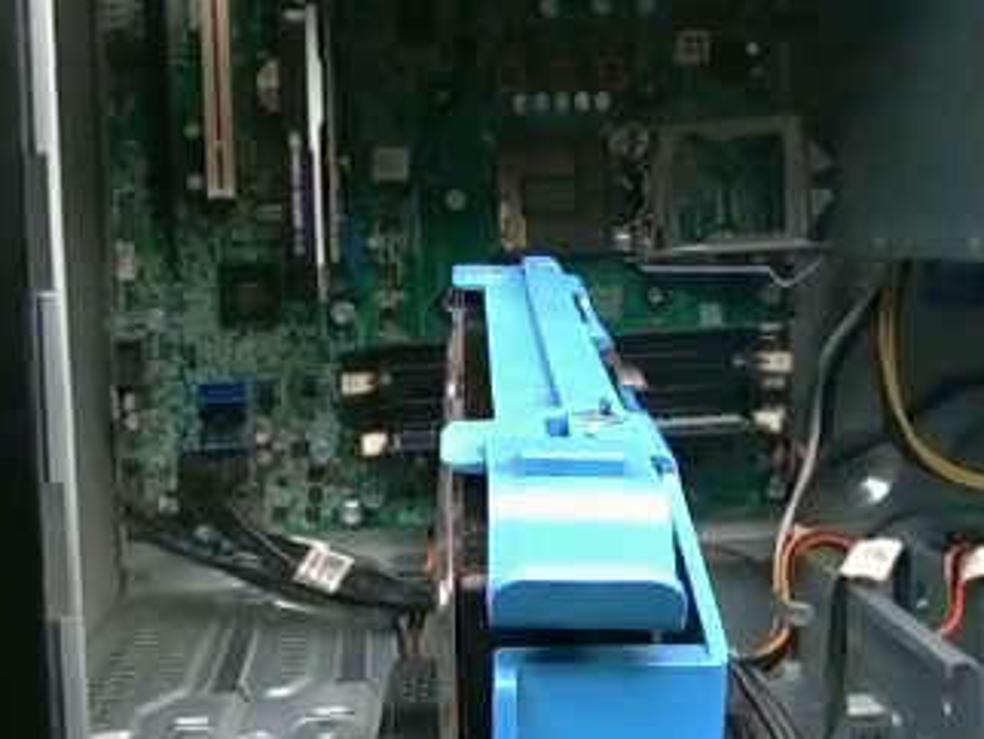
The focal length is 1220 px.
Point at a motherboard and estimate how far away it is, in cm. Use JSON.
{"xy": [359, 108], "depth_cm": 43.4}
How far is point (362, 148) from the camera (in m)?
0.435
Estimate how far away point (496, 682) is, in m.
0.106
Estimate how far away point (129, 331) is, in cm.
42.7
